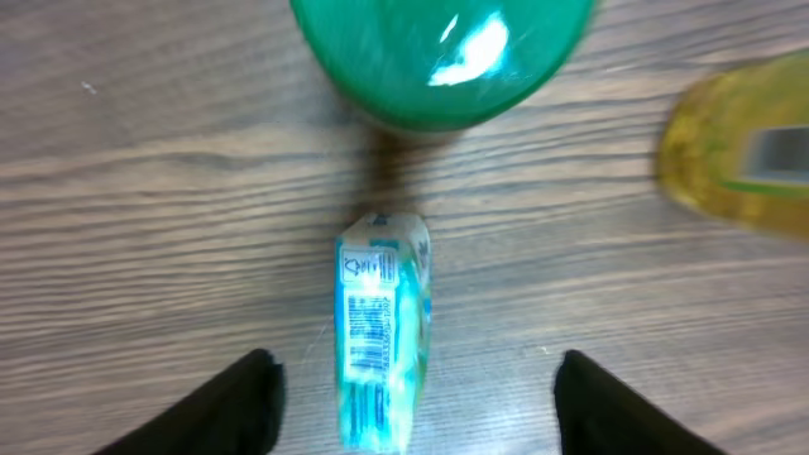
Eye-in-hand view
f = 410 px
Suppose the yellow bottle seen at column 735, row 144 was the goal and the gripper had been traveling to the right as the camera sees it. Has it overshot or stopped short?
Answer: Stopped short.
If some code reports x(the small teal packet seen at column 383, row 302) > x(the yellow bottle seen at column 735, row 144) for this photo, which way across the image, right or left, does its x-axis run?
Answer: Left.
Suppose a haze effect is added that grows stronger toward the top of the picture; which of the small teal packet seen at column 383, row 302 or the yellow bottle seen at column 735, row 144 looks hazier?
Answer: The yellow bottle.
